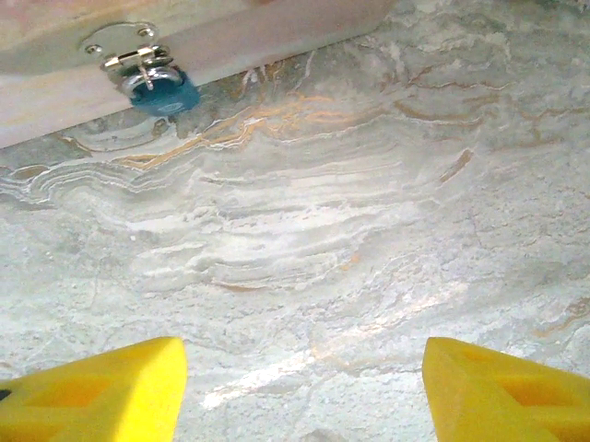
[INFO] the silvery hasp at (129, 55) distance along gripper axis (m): 0.039
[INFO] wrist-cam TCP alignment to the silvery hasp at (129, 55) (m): left by 0.049, then up by 0.070
